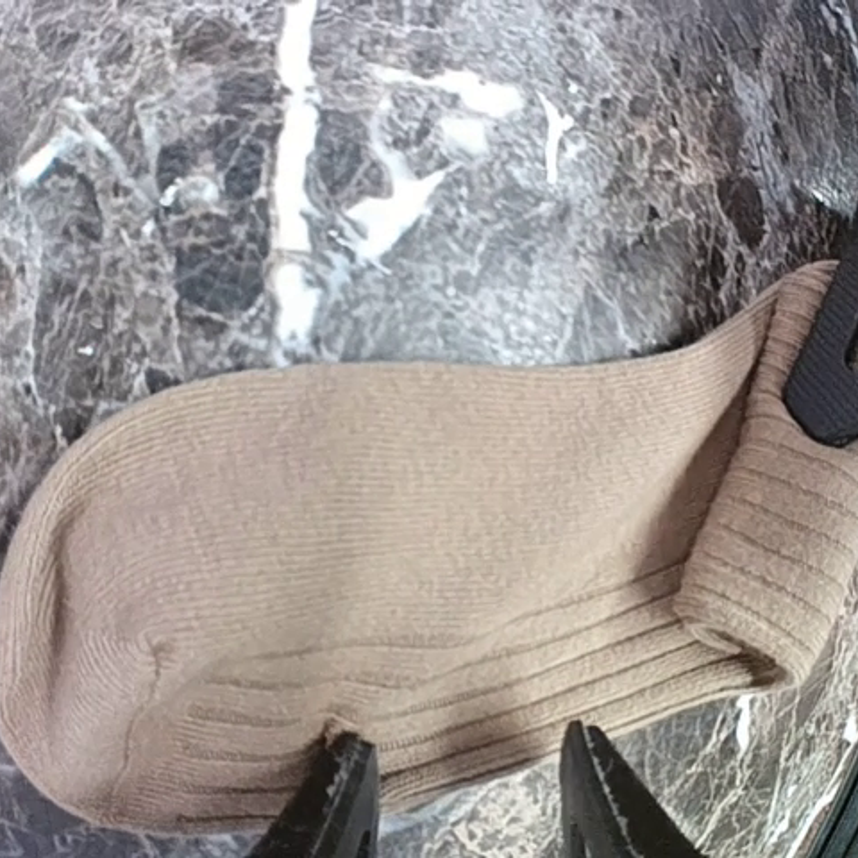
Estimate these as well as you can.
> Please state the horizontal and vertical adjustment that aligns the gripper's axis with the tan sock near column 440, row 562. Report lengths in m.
0.005 m to the left, 0.031 m up
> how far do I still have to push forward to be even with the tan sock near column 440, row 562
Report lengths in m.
0.014 m
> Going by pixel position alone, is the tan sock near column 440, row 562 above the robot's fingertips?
Yep
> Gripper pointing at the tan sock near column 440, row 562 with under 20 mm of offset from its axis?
Nope
